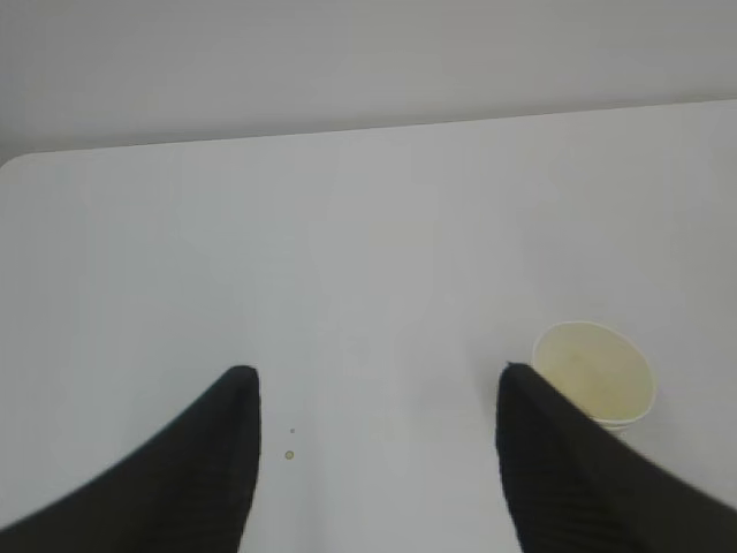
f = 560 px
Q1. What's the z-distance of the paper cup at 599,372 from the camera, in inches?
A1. 14.9

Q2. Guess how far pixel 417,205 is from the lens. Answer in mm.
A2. 568

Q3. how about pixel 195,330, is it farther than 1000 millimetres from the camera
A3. no

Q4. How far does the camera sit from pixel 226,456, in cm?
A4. 9.5

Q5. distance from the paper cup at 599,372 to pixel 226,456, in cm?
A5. 33.7

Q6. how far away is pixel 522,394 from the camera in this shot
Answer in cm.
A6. 10.3

